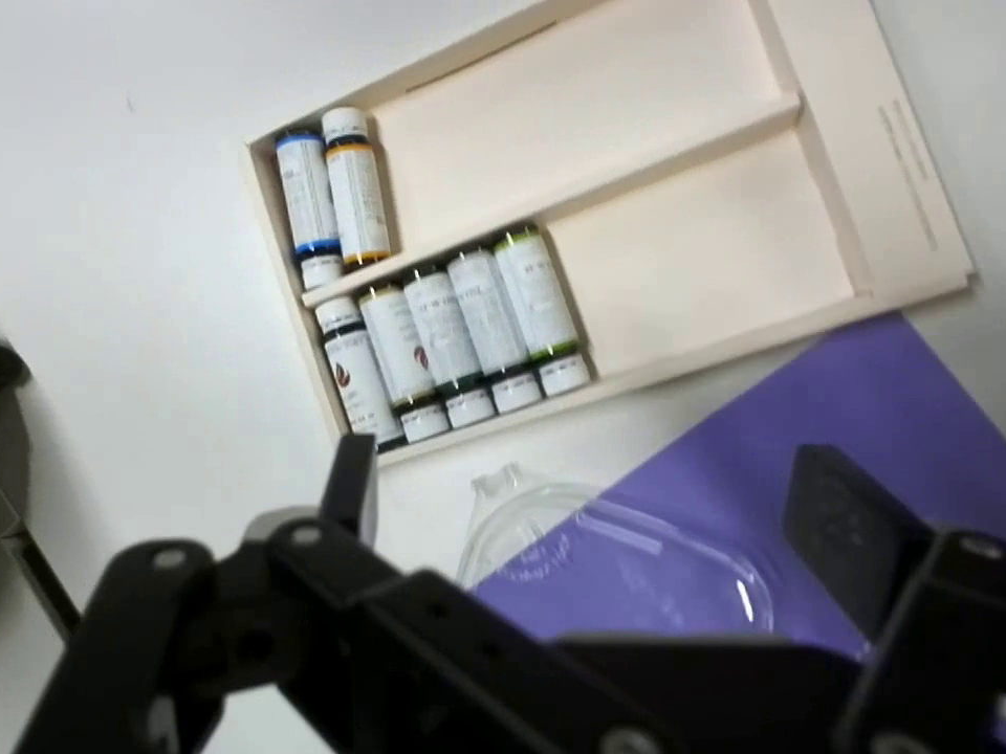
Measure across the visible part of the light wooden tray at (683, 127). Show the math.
Actual size ≈ 28.6 cm
Edge pixels: (283, 289), (906, 96)
Apparent size = √((906 − 283)² + (289 − 96)²) = 652 px
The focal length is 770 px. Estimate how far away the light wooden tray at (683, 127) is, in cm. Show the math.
Depth = focal length × actual size / apparent size = 770 × 28.6 / 652 = 33.8 cm
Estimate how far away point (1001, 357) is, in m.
0.333
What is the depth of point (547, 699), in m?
0.075
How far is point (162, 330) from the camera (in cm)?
43.3
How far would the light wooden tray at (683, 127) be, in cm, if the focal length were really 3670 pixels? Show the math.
Depth = focal length × actual size / apparent size = 3670 × 28.6 / 652 = 161.0 cm
